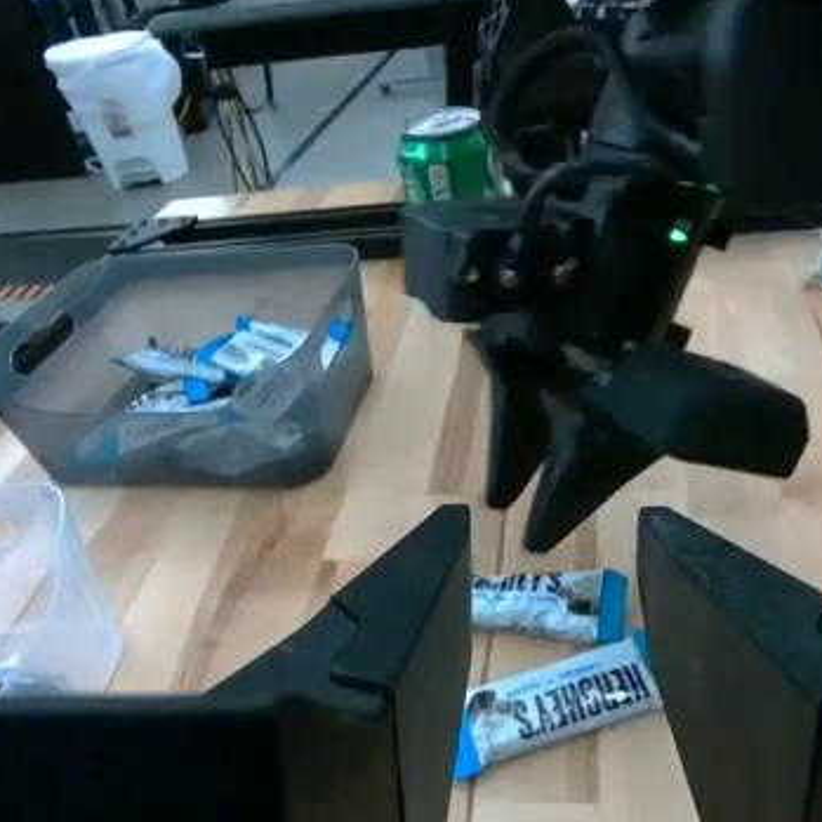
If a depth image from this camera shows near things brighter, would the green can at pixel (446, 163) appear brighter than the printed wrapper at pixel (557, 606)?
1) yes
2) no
2)

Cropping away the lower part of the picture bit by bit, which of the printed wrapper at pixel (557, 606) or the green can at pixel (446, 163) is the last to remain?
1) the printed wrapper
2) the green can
2)

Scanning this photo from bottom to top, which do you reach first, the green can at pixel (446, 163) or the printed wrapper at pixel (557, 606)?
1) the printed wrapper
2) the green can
1)

